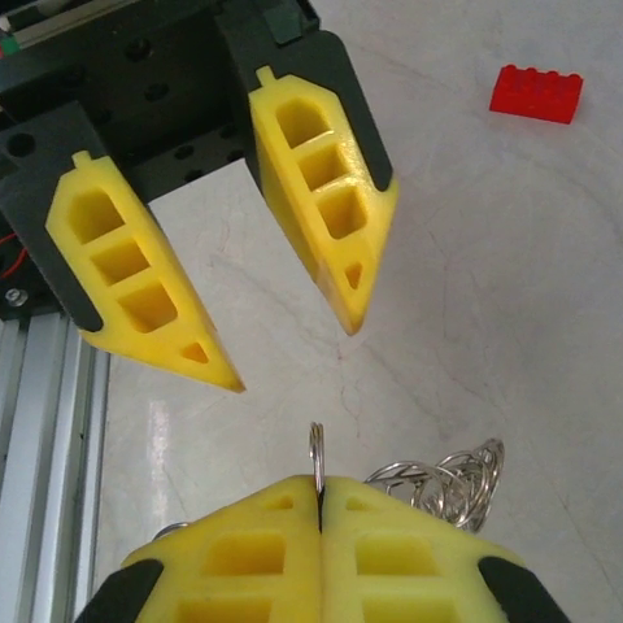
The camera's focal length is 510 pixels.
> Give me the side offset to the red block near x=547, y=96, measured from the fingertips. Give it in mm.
178 mm right.
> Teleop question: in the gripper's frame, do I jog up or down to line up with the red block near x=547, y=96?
Up.
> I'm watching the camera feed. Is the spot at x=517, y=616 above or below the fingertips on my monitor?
Below.
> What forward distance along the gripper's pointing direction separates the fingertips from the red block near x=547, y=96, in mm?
~357 mm.
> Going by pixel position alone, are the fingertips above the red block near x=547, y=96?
No.
